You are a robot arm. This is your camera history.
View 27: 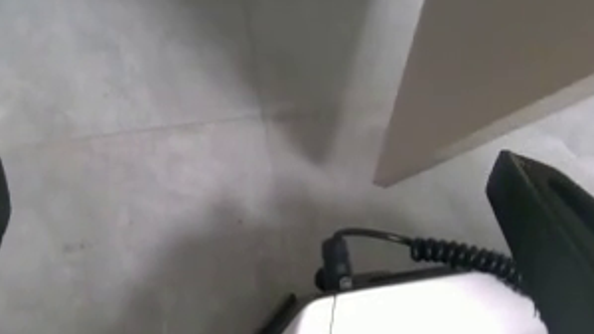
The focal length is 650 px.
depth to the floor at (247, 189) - 84 centimetres
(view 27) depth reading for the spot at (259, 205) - 84 centimetres
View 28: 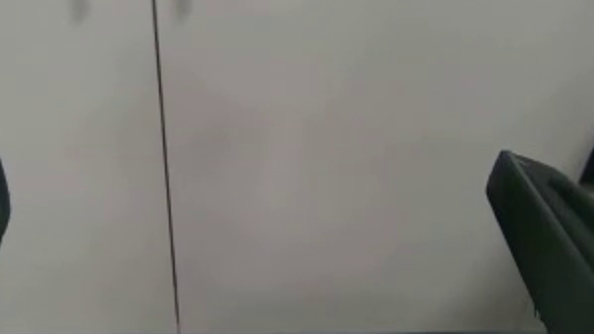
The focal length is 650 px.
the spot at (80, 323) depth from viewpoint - 74 centimetres
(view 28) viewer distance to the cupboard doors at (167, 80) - 57 centimetres
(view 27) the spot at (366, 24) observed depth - 92 centimetres
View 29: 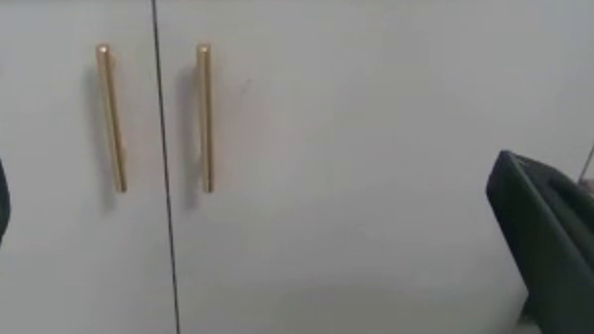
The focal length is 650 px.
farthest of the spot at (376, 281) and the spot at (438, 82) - The spot at (376, 281)
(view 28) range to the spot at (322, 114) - 61 centimetres
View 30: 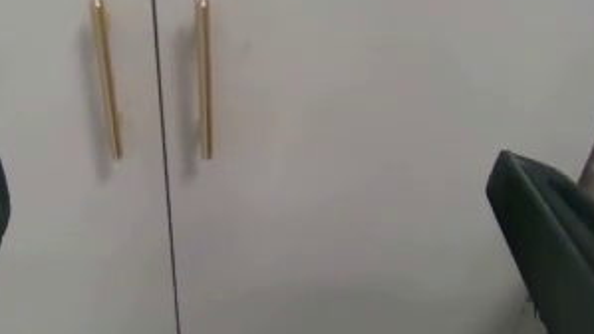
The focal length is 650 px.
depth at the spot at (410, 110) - 62 centimetres
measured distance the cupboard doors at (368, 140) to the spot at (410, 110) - 5 centimetres
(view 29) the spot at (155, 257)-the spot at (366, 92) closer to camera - The spot at (366, 92)
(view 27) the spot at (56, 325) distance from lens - 76 centimetres
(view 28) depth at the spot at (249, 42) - 56 centimetres
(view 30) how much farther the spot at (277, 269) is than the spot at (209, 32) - 18 centimetres
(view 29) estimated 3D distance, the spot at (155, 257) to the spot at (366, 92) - 29 centimetres
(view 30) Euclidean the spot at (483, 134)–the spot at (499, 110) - 3 centimetres
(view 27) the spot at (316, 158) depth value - 87 centimetres
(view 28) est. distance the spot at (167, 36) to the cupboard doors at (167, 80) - 4 centimetres
